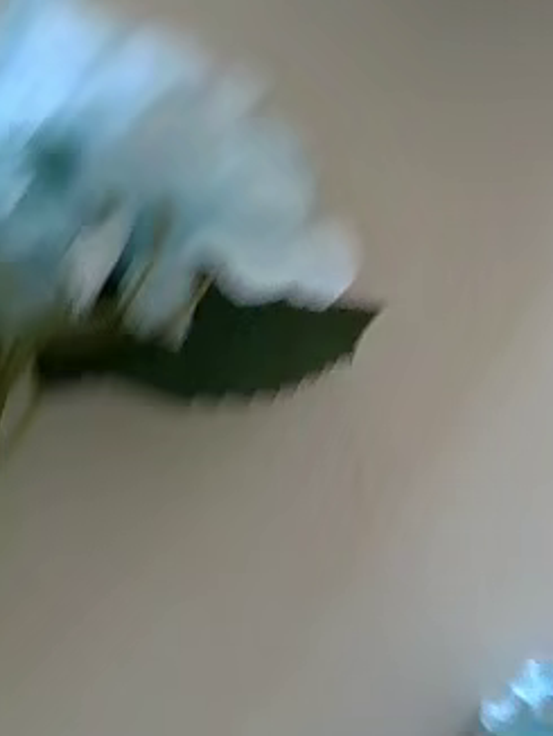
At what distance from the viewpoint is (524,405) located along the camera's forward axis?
0.33 meters

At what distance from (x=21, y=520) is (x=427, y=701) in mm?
179

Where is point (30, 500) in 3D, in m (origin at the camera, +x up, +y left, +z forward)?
(-0.039, 0.073, 0.259)

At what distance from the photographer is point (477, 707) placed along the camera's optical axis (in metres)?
0.35

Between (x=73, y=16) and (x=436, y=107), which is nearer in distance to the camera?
(x=73, y=16)

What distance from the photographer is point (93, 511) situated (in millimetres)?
268

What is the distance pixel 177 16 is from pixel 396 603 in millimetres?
213

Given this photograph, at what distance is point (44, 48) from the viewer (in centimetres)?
23.3

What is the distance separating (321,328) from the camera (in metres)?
0.28

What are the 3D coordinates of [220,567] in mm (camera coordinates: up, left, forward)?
(-66, 19, 290)

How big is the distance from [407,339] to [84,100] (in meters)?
0.14

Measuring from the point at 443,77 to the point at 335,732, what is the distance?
0.23 metres

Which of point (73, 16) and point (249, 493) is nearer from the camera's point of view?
point (73, 16)

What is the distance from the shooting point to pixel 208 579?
289 mm

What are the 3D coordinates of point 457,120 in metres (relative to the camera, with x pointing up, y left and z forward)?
(0.082, -0.060, 0.298)

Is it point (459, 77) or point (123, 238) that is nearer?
point (123, 238)

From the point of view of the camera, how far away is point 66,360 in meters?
0.26

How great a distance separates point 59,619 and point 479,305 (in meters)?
0.18

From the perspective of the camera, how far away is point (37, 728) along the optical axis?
273 millimetres

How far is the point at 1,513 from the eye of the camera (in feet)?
0.84

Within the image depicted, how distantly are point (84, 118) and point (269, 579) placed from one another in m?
0.16
